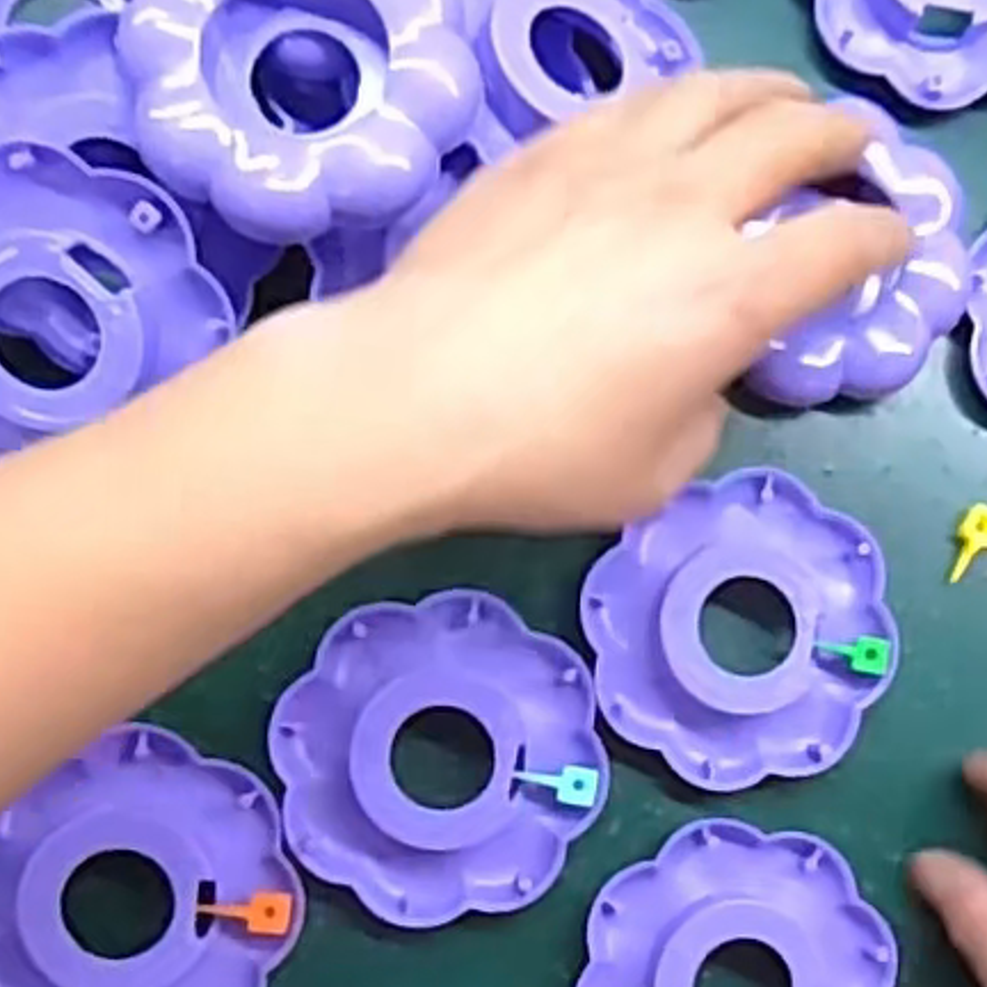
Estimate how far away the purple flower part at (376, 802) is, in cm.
36.1
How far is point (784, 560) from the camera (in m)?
0.368
